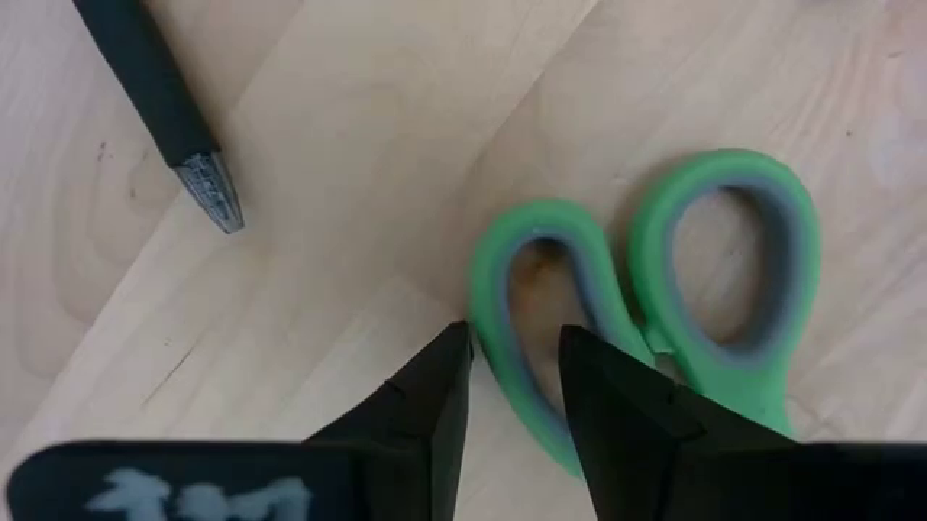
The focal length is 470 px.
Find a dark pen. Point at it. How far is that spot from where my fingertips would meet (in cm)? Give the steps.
Where the fingertips would meet: at (511, 344), depth: about 10.9 cm
Dark pen: at (147, 78), depth: about 9.1 cm
Ahead = object depth - fingertip depth = 9.1 - 10.9 = -1.8 cm
Right of the fingertips: about -7.3 cm
Down from the fingertips: about -5.5 cm
Straight-line distance = sqrt(ahead^2 + right^2 + down^2) = sqrt((-1.8)^2 + (-7.3)^2 + (-5.5)^2) = 9.3 cm
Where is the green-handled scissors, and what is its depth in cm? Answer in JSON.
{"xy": [735, 371], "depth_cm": 10.3}
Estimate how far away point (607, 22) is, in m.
0.09
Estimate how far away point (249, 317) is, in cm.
10.7
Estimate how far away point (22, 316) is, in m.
0.11
